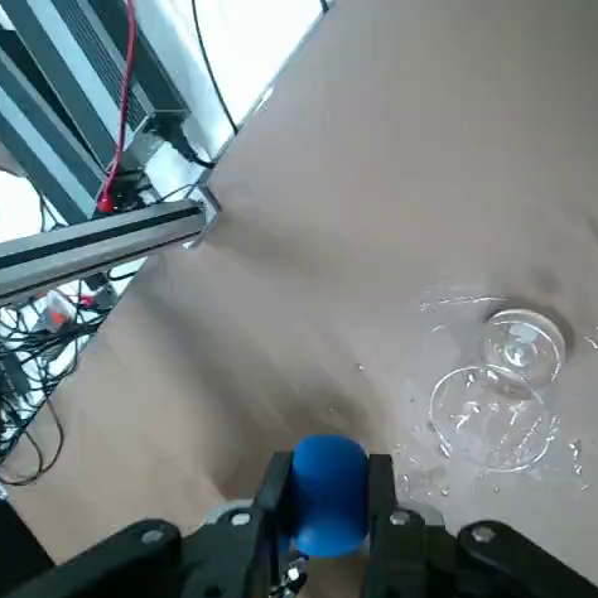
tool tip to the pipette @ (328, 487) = 25 millimetres
